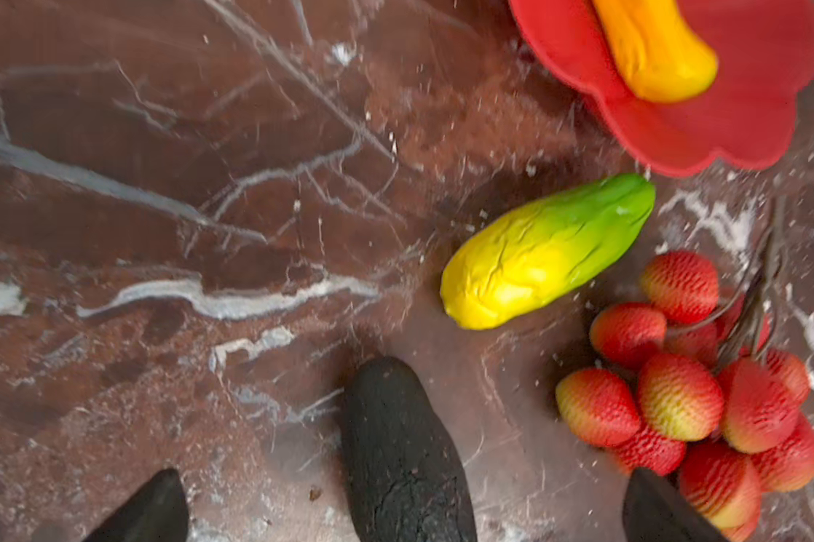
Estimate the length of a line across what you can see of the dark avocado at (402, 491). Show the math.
True size: about 4.7 cm
Edge pixels: (349, 503), (465, 477)
Apparent size = sqrt((465 - 349)^2 + (503 - 477)^2) = 119 px
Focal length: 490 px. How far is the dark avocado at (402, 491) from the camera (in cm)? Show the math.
Distance = focal length * true size / apparent size = 490 * 4.7 / 119 = 19.4 cm
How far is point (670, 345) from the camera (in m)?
0.270
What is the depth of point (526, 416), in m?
0.265
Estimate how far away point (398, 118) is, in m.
0.262
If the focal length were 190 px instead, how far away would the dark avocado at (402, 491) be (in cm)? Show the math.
Distance = focal length * true size / apparent size = 190 * 4.7 / 119 = 7.5 cm
